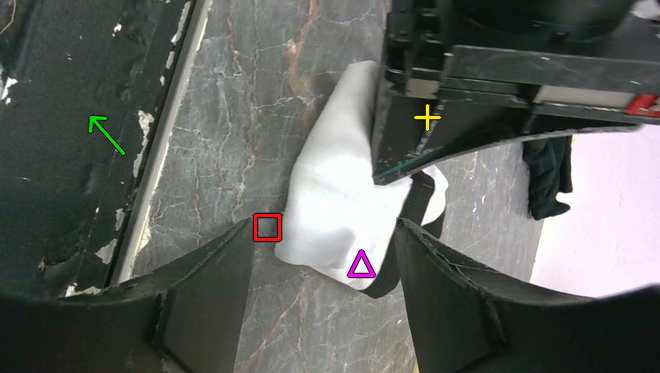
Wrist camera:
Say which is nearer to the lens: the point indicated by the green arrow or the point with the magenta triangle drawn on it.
point indicated by the green arrow
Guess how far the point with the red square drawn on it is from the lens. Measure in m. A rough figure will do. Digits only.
0.17
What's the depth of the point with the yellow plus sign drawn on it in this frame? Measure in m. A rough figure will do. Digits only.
0.15
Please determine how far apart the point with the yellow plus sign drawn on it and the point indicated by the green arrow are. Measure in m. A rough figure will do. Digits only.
0.13
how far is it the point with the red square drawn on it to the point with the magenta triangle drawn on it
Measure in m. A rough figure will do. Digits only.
0.06
